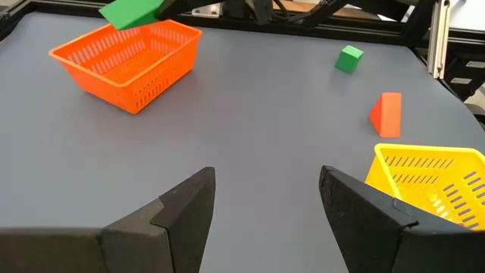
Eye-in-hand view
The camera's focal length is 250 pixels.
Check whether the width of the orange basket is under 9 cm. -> no
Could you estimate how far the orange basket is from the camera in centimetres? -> about 36.2 cm
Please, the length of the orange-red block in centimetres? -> about 5.8 cm
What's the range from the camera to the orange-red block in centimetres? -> about 31.9 cm
